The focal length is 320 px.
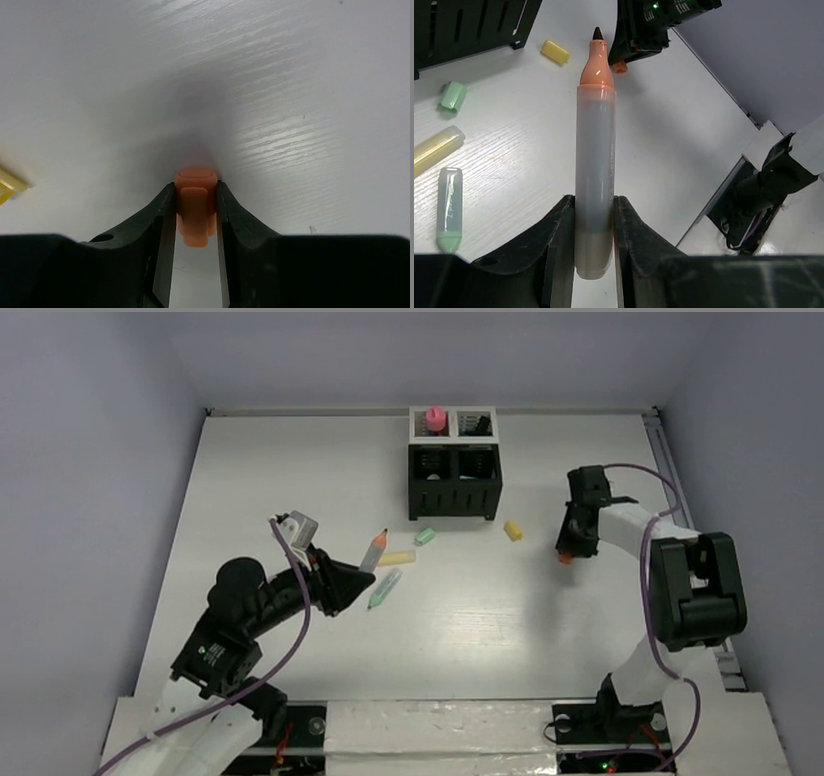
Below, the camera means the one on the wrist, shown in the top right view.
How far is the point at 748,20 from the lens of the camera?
717mm

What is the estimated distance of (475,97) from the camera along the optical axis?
40.9 cm

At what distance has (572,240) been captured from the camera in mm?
90

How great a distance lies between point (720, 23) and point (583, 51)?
0.376 meters

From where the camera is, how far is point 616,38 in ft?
1.792

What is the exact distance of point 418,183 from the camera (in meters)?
0.325

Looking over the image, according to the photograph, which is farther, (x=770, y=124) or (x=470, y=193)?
(x=770, y=124)

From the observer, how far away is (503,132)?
0.406 meters

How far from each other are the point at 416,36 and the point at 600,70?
0.300 metres

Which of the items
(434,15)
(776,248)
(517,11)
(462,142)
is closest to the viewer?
(434,15)

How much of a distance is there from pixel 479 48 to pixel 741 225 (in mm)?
502

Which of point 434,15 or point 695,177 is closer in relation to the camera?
point 434,15

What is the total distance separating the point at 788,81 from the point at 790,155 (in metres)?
0.329

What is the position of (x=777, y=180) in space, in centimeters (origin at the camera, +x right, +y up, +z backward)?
(24.4, -4.1, -49.3)

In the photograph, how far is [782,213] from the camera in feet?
2.109

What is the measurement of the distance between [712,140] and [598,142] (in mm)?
551

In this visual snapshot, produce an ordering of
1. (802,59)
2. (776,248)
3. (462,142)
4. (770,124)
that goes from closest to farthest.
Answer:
(462,142) < (776,248) < (802,59) < (770,124)

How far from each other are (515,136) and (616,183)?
0.514 ft

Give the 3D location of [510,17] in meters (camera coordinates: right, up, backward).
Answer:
(-0.141, 0.176, -0.409)

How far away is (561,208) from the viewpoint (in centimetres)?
11.8

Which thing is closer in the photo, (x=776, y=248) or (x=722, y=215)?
(x=722, y=215)

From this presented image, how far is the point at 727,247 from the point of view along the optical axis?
1.702ft

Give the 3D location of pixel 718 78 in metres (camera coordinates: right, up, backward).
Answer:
(0.250, 0.188, -0.815)
